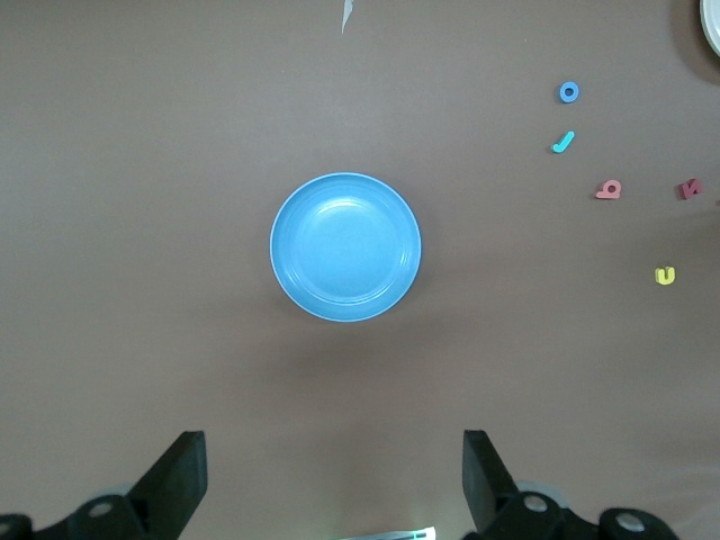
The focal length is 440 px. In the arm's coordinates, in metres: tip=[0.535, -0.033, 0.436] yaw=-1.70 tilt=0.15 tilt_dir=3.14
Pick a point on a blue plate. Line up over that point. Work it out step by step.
Blue plate: at (345, 248)
Going straight down, the gripper lands at: (349, 246)
Offset right in the image ≈ -0.005 m
Offset up in the image ≈ -0.002 m
Image right, in the arm's axes = (cos(yaw), sin(yaw)) = (cos(-1.70), sin(-1.70)) = (-0.129, -0.992)
Image up, in the arm's axes = (-sin(yaw), cos(yaw)) = (0.992, -0.129)
Move = offset right × image right + offset up × image up = -0.005 × (-0.129, -0.992) + (-0.002) × (0.992, -0.129) = (-0.001, 0.005) m
Goal = tip + move = (0.535, -0.033) + (-0.001, 0.005) = (0.534, -0.028) m
Length of the move = √((-0.001)² + 0.005²) = 0.005 m
Already lined up (within 0.02 m)? 0.005 < 0.02, so yes
